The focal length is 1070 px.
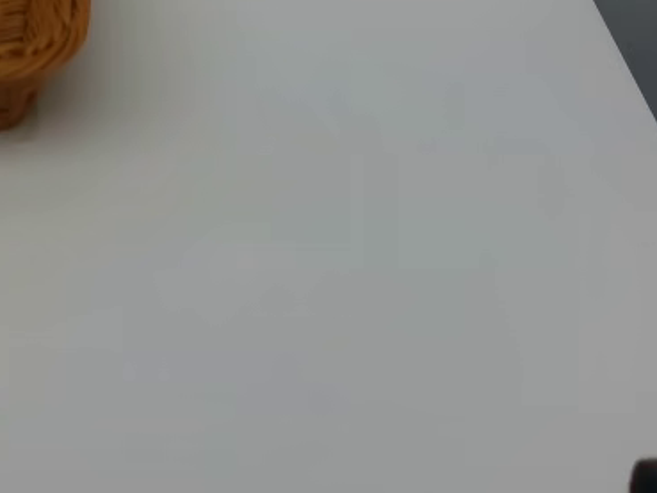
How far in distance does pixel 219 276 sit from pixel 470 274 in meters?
0.12

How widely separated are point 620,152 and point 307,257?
0.19 meters

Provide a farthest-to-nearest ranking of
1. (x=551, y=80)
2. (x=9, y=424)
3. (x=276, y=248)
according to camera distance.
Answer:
(x=551, y=80) > (x=276, y=248) > (x=9, y=424)

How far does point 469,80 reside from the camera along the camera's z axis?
0.61 m

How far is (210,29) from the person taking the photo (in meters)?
0.61

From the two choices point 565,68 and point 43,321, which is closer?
point 43,321

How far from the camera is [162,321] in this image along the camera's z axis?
46.0 cm

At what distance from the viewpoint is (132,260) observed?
0.48m

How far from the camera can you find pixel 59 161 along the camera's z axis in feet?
1.70

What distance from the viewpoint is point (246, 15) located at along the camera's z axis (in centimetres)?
62.2

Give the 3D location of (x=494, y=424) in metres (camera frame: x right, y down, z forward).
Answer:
(0.067, 0.073, 0.449)

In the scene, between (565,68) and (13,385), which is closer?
(13,385)

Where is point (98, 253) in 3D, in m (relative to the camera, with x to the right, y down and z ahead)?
(-0.104, 0.003, 0.481)

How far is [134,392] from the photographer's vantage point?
1.418 feet

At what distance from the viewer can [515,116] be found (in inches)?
23.28

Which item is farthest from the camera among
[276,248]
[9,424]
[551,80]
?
[551,80]

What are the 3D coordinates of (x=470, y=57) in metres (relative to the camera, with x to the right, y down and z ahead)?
(0.081, -0.108, 0.623)

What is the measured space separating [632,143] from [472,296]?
15.4cm

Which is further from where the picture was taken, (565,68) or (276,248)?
(565,68)

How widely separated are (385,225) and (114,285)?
13.5cm

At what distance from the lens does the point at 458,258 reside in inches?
20.14

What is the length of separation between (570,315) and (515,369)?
0.04m

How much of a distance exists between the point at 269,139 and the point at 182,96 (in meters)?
0.06
